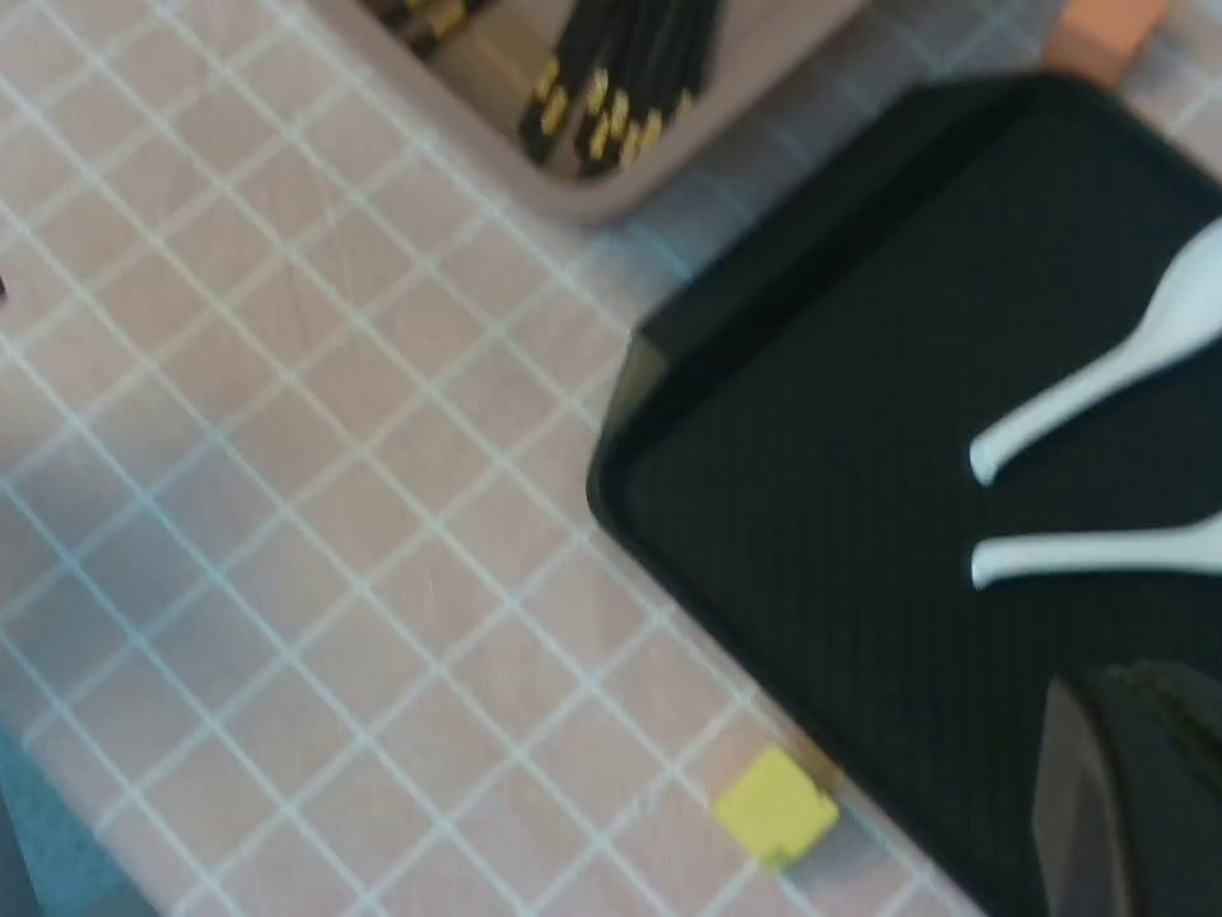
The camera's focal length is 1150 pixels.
Does the yellow cube have a width larger than 5 cm? Answer yes or no.
no
I'd like the distance from the camera to the yellow cube.
42.2 cm
